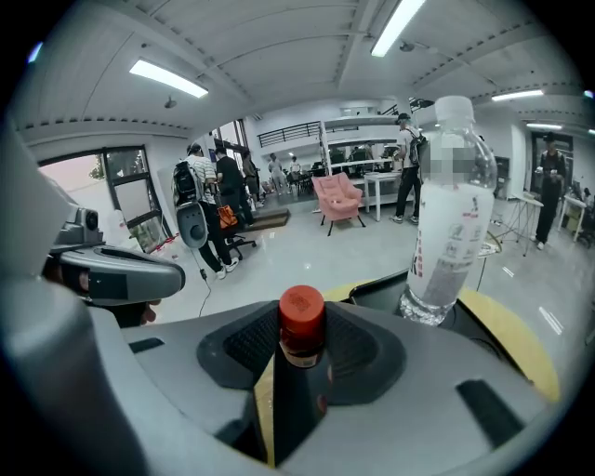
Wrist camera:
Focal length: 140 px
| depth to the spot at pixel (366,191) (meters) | 2.477 |
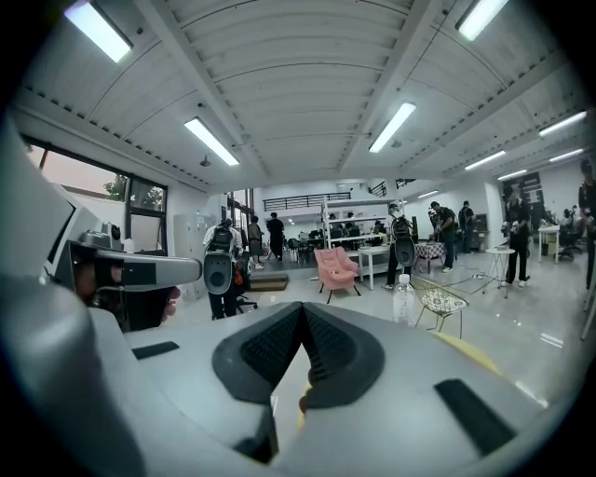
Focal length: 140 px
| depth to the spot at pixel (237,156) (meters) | 2.563 |
